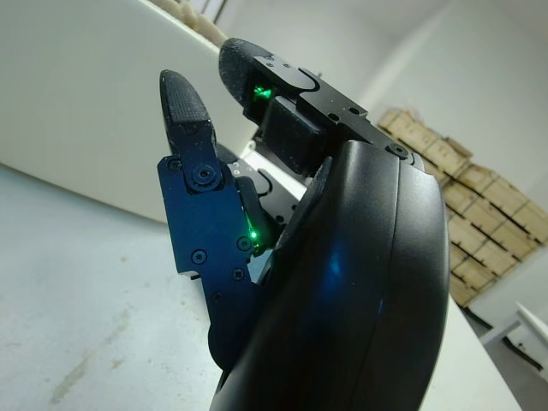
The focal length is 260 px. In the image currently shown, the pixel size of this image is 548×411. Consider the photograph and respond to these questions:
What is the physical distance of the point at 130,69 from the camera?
0.18 meters

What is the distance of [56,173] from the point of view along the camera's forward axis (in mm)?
203

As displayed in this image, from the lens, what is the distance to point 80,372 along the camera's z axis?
5.28 inches

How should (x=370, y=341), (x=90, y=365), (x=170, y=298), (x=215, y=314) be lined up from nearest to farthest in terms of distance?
1. (x=370, y=341)
2. (x=215, y=314)
3. (x=90, y=365)
4. (x=170, y=298)

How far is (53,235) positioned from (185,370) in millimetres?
132

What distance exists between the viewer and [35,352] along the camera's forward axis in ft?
0.42

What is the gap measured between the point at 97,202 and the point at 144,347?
13.4 cm

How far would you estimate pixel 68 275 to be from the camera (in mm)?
169

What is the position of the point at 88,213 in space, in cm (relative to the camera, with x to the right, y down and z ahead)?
(-14.9, 1.0, 21.4)

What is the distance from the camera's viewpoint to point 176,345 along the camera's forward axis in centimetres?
17.5

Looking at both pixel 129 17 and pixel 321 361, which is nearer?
pixel 321 361

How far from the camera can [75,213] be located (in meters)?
0.21

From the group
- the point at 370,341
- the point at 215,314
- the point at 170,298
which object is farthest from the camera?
the point at 170,298

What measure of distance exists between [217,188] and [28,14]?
7.13 inches

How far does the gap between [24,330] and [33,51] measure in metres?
0.17

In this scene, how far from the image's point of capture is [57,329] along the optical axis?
0.14 meters

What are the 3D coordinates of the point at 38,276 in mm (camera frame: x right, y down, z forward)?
(-141, 46, 157)

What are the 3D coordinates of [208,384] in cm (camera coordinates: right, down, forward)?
(-3.8, 11.8, 16.7)

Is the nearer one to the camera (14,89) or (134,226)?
(14,89)

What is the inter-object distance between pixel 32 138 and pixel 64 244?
82 mm

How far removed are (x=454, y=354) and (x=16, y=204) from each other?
62.0 centimetres

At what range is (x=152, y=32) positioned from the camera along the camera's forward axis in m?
0.17
